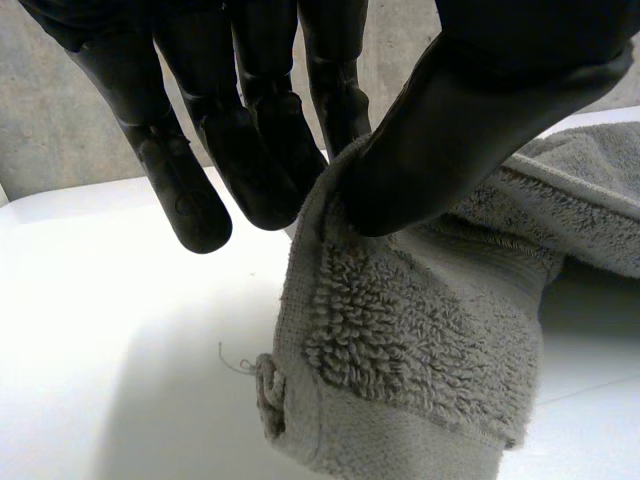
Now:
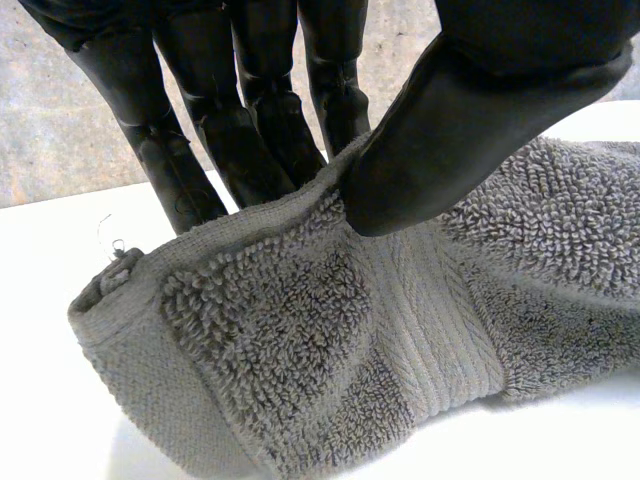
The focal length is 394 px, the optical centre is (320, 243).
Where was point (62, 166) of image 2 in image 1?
[111, 150]
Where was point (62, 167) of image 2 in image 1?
[111, 151]
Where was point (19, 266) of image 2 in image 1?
[77, 248]
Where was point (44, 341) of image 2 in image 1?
[109, 324]
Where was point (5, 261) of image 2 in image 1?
[63, 242]
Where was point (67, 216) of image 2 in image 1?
[116, 200]
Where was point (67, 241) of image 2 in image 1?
[119, 225]
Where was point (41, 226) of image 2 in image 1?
[93, 209]
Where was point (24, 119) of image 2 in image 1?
[78, 104]
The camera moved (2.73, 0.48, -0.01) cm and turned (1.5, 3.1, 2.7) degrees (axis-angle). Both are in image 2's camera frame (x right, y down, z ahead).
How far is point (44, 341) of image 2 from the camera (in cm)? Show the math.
Match in image 1: (109, 324)
Lens distortion: small
With the camera's turn undone = (109, 324) rotated by (-1.5, -3.1, -2.7) degrees = (84, 348)
Parallax in x = 84 - 44 = 40 px
Pixels from centre = 84 - 320 = -236 px
Depth = (focal length × move right - pixels from centre × move ahead) / parallax = (394 × 2.73 - (-236) × (-0.01)) / 40 = (1075.62 - 2.36) / 40 = 1073.26 / 40 = 26.8 cm
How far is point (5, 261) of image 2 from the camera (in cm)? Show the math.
Match in image 1: (63, 242)
Lens distortion: small
With the camera's turn undone = (63, 242) rotated by (-1.5, -3.1, -2.7) degrees = (32, 266)
Parallax in x = 32 - 5 = 27 px
Pixels from centre = 32 - 320 = -288 px
Depth = (focal length × move right - pixels from centre × move ahead) / parallax = (394 × 2.73 - (-288) × (-0.01)) / 27 = (1075.62 - 2.88) / 27 = 1072.74 / 27 = 39.7 cm
